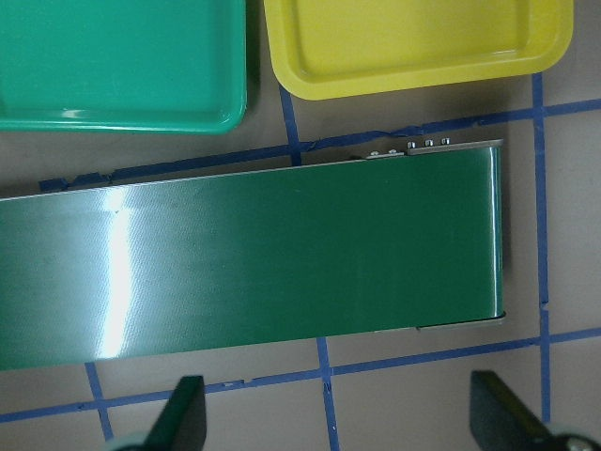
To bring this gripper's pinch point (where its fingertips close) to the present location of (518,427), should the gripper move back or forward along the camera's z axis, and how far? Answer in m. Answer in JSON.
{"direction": "back", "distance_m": 0.049}

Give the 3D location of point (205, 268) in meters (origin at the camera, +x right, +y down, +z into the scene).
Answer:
(-0.082, 0.036, 0.369)

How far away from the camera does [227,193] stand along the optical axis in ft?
1.168

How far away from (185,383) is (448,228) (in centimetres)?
28.2

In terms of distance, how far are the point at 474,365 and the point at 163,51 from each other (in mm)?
446

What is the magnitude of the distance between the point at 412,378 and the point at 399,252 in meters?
0.181

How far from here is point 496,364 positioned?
47.3 cm

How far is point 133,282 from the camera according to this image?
1.215 feet

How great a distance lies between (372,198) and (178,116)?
0.631 ft

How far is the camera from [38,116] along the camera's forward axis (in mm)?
392

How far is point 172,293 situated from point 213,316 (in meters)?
0.040

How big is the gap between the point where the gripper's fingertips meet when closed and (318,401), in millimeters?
344

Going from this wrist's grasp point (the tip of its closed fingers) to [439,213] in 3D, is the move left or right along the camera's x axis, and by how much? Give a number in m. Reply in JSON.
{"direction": "right", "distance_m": 0.102}

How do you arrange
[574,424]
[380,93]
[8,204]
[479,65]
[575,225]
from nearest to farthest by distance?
1. [8,204]
2. [479,65]
3. [380,93]
4. [575,225]
5. [574,424]

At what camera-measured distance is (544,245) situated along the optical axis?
1.462 ft

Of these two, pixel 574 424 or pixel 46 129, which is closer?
pixel 46 129

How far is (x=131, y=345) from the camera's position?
38.1 centimetres

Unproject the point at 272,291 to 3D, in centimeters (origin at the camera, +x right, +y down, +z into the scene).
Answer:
(-2.5, 5.7, 37.5)

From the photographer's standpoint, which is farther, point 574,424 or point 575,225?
point 574,424

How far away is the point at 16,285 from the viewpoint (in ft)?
1.208

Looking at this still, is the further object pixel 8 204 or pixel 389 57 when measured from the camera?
pixel 389 57

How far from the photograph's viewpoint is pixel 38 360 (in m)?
0.382

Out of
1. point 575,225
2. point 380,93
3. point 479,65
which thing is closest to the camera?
point 479,65

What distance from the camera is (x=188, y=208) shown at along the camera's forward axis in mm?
358

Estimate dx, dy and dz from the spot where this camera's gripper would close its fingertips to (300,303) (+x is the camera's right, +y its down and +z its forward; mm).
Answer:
(-14, 9, 217)

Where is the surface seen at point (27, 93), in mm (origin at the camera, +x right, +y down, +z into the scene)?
(-254, -122, 402)

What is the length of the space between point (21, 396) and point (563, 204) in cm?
60.2
